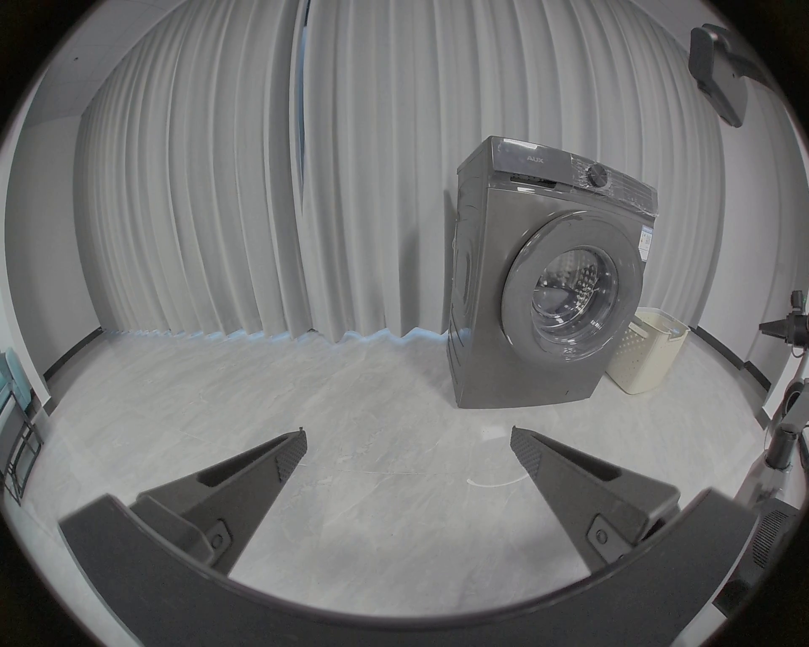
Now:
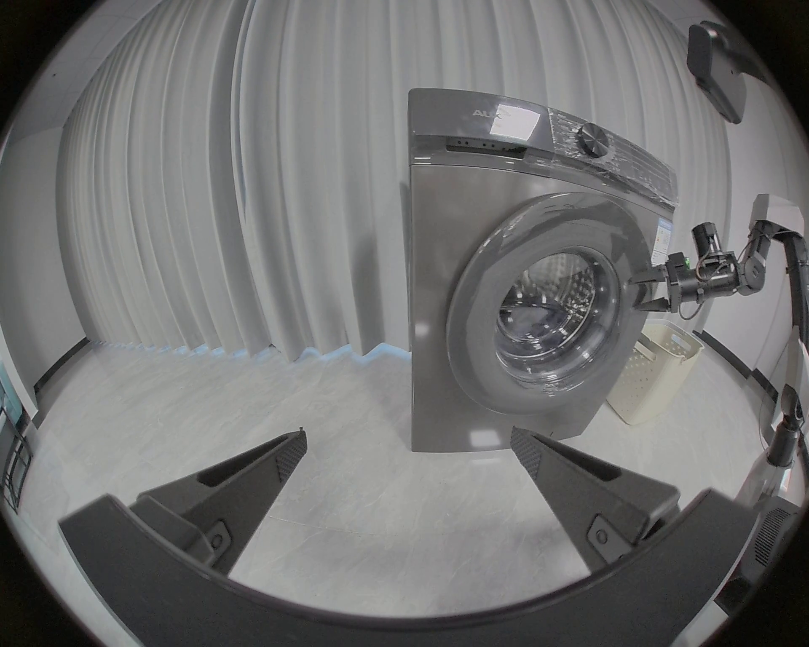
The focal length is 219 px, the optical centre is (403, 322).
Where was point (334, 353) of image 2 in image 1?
[373, 336]
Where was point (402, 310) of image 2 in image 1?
[438, 297]
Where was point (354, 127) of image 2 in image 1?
[407, 140]
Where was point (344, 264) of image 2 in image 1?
[392, 256]
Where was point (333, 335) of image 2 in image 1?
[374, 320]
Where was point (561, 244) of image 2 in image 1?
[577, 243]
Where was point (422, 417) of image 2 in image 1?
[473, 372]
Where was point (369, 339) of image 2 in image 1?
[408, 323]
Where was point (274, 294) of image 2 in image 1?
[325, 280]
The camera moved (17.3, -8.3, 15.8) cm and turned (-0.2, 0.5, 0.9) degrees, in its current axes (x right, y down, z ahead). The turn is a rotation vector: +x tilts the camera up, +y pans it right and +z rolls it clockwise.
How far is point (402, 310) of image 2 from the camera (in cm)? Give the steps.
Same point in image 1: (438, 297)
Lens distortion: small
With the camera's turn undone = (438, 297) rotated by (0.2, -0.5, -0.9) degrees = (436, 296)
Disparity in x = 436 - 402 = 34 px
Pixels from centre = 436 - 403 = 33 px
Depth = (focal length * move right - pixels from centre * move ahead) / disparity = (219 * 17.3 - 33 * 15.8) / 34 = (3788.7 - 521.4) / 34 = 3267.3 / 34 = 96.1 cm
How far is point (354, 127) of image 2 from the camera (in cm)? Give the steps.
Same point in image 1: (407, 140)
Lens distortion: too large to triangulate
Estimated depth: about 61.3 cm
